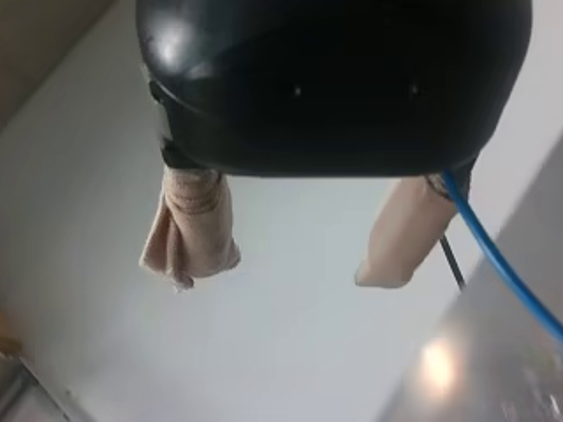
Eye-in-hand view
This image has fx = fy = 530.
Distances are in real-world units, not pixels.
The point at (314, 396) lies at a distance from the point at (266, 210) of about eighteen inches.
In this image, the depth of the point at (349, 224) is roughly forty-seven inches.
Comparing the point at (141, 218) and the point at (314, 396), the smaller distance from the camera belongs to the point at (314, 396).
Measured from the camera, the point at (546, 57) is forty-five inches away.
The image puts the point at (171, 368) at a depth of forty-six inches.
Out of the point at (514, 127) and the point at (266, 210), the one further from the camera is the point at (266, 210).
